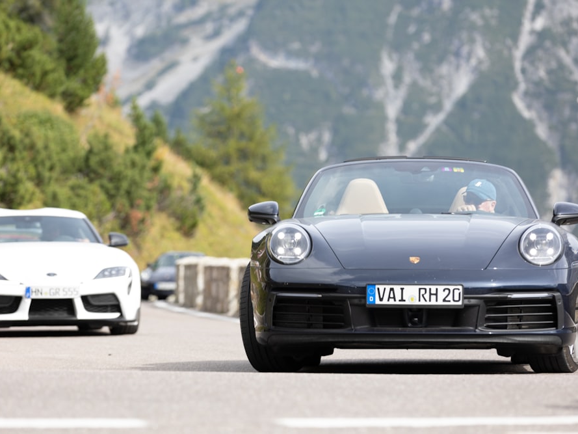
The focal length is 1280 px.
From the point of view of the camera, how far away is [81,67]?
50388mm

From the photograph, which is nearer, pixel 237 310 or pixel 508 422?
pixel 508 422

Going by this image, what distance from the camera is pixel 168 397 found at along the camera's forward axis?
5.91 m

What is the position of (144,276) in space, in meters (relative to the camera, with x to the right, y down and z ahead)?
(-3.82, 1.56, 33.61)

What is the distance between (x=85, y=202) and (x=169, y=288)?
8.16 m

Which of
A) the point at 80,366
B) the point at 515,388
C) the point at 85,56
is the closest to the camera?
the point at 515,388

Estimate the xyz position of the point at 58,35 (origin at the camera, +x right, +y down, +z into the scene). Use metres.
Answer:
(-8.94, -7.03, 49.45)

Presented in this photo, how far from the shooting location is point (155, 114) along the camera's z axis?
66163 mm

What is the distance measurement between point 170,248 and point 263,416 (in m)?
47.0

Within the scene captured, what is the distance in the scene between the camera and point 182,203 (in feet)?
180

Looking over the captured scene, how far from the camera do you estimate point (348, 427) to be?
5.04 meters

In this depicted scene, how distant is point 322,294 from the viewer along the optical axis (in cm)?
743

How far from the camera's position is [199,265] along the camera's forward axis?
26.0 meters

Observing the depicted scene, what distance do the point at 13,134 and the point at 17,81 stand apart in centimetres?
1035

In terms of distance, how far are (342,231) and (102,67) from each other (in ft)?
144

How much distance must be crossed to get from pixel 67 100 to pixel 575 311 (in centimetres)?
4415

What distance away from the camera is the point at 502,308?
24.5 feet

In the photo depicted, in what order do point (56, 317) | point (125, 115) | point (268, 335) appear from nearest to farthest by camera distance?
point (268, 335) → point (56, 317) → point (125, 115)

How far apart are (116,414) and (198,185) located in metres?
50.6

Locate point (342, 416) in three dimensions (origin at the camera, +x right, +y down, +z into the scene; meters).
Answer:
(0.23, 0.84, 5.36)

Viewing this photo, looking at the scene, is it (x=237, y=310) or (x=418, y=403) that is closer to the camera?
(x=418, y=403)

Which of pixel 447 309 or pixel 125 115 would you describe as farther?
pixel 125 115

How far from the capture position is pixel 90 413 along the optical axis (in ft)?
17.7
